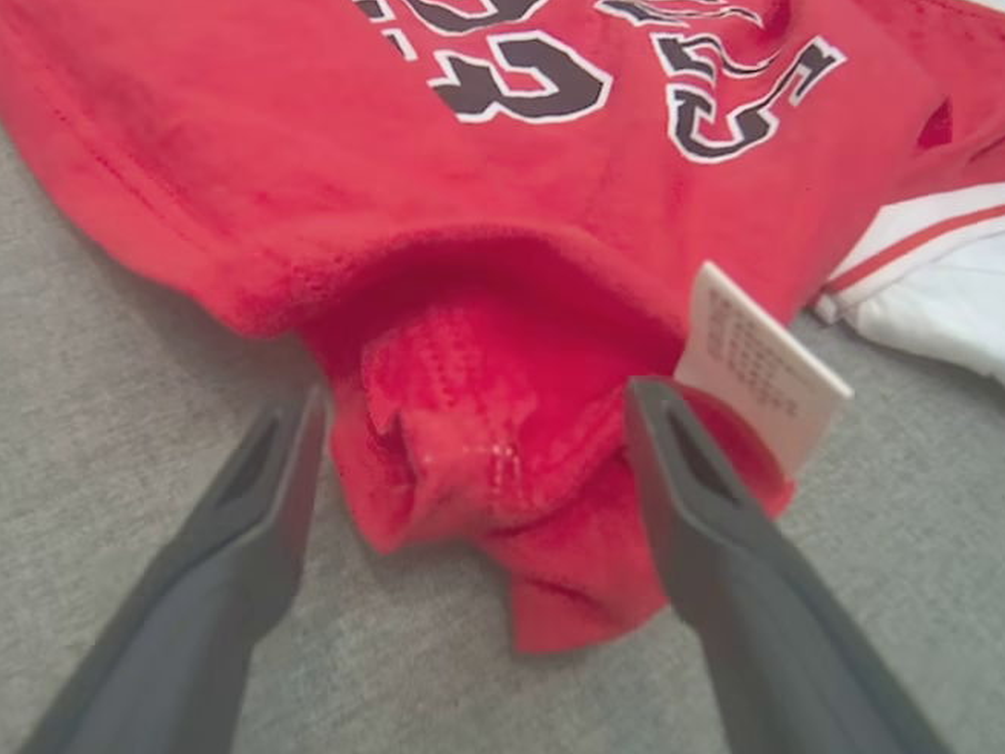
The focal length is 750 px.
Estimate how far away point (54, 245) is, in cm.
14.9
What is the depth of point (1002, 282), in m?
0.168
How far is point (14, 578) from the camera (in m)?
0.112
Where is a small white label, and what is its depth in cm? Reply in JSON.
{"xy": [765, 370], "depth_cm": 10.3}
